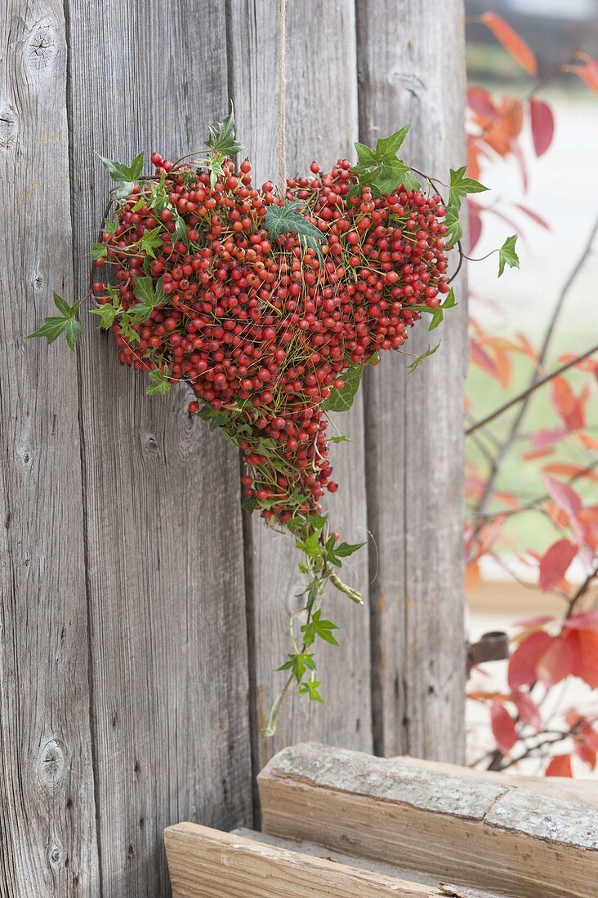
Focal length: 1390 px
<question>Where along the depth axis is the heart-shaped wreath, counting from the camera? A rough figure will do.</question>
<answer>Roughly 1131 millimetres</answer>
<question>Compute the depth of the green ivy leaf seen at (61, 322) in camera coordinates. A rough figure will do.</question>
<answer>Roughly 1115 millimetres</answer>
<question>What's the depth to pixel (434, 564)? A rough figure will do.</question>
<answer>Roughly 1592 millimetres</answer>
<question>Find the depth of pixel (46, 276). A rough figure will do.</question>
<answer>Roughly 1156 millimetres</answer>
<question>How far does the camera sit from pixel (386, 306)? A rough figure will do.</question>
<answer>Roughly 1174 millimetres</answer>
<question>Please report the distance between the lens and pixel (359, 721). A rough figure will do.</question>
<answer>Roughly 1526 millimetres</answer>
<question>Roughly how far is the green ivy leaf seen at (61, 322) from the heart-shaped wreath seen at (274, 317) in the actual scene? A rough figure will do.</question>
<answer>Roughly 172 millimetres</answer>
